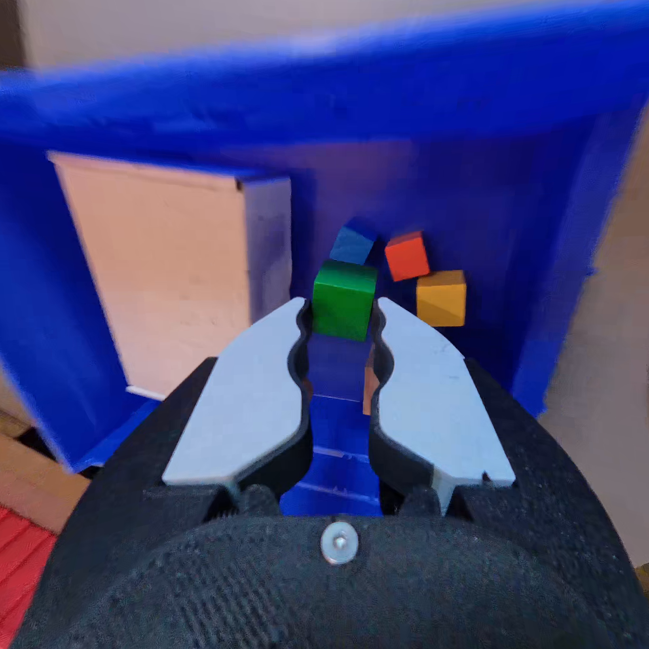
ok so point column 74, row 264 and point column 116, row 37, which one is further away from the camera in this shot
point column 74, row 264
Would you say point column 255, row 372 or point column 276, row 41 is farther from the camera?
point column 276, row 41
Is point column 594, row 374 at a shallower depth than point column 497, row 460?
no
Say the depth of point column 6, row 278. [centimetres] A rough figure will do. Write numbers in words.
nineteen centimetres
